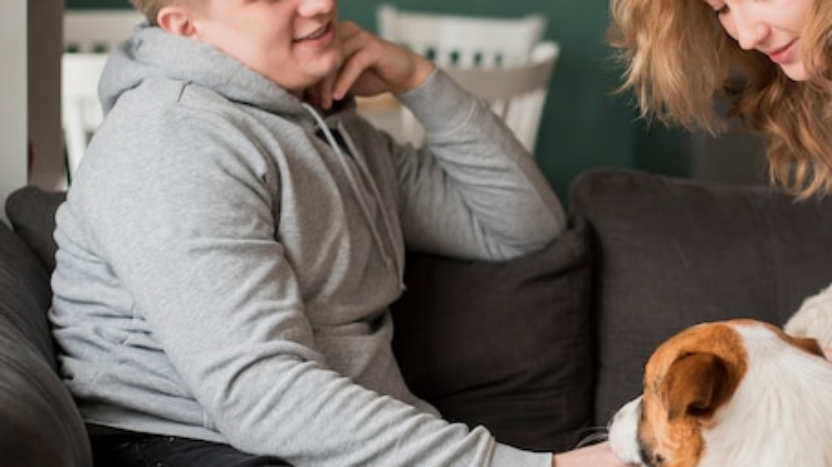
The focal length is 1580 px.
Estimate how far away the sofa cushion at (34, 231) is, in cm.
233.2
